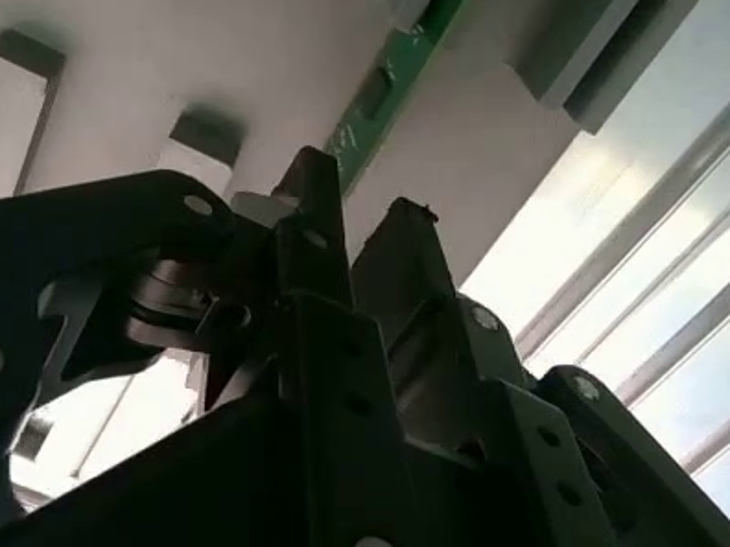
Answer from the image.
Behind point (332, 279), at a greater camera distance, sits point (518, 262), by 10.1 cm.
The z-distance from the camera to point (423, 481) is 9.0 cm.
Of the two, point (395, 306) and point (43, 279), the one nearest the camera is point (43, 279).
Relative to the camera, point (531, 137) sits at a depth of 18.4 cm.
Point (135, 183) lies at roughly 10.8 cm from the camera.
Going straight from point (395, 306) to point (531, 137) covers 7.3 cm.
The real-world distance between point (332, 279) and point (423, 481) is approximately 3.5 cm.
